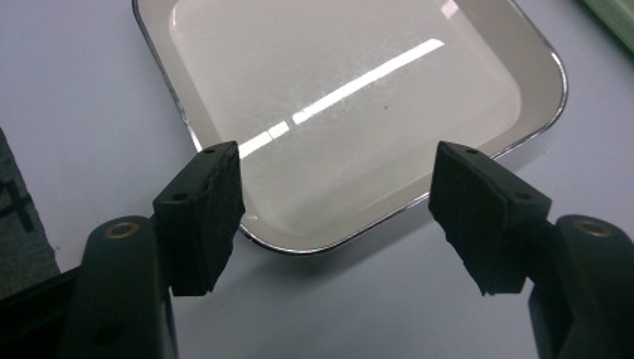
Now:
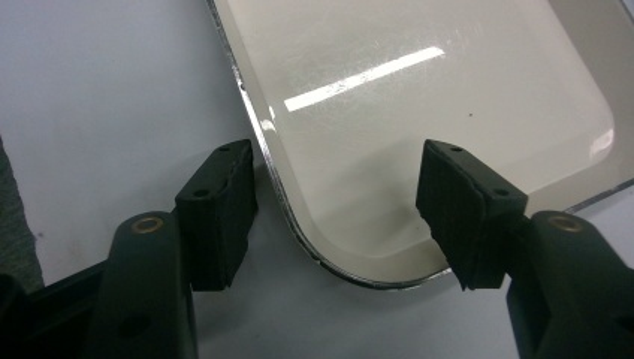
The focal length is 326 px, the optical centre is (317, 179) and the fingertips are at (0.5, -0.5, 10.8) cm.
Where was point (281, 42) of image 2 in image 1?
[222, 77]
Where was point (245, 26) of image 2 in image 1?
[193, 68]
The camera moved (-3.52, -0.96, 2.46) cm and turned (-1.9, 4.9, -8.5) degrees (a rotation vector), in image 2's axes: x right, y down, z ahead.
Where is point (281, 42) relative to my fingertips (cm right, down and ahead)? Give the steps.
In image 1: (222, 77)
Lens distortion: small
Corrected for the turn = (222, 77) rotated by (1.9, -4.9, 8.5) degrees = (207, 46)
Parallax in x = 207 − 281 = -74 px
Pixels from centre = 207 − 317 = -110 px
Depth = (focal length × move right − pixels from centre × move ahead) / parallax = (326 × (-3.52) − (-110) × 2.46) / (-74) = (-1147.52 − (-270.6)) / (-74) = -876.92 / (-74) = 11.9 cm
Right of the camera = (x − centre x) × depth / focal length = (281 − 317) × 11.9 / 326 = -1.3 cm
Down from the camera = (y − centre y) × depth / focal length = (42 − 179) × 11.9 / 326 = -5.0 cm
Offset = (right, down, depth) − fingertips = (-1.3, -5.0, 11.9) − (0.5, -0.5, 10.8) = (-1.8, -4.5, 1.1) cm
Between the fingers? no
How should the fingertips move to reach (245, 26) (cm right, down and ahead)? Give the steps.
In image 1: (193, 68)
Lens distortion: small
Corrected for the turn = (193, 68) rotated by (1.9, -4.9, 8.5) degrees = (178, 31)
Parallax in x = 178 − 245 = -67 px
Pixels from centre = 178 − 317 = -139 px
Depth = (focal length × move right − pixels from centre × move ahead) / parallax = (326 × (-3.52) − (-139) × 2.46) / (-67) = (-1147.52 − (-341.94)) / (-67) = -805.58 / (-67) = 12.0 cm
Right of the camera = (x − centre x) × depth / focal length = (245 − 317) × 12.0 / 326 = -2.7 cm
Down from the camera = (y − centre y) × depth / focal length = (26 − 179) × 12.0 / 326 = -5.6 cm
Offset = (right, down, depth) − fingertips = (-2.7, -5.6, 12.0) − (0.5, -0.5, 10.8) = (-3.2, -5.1, 1.2) cm
Between the fingers? no
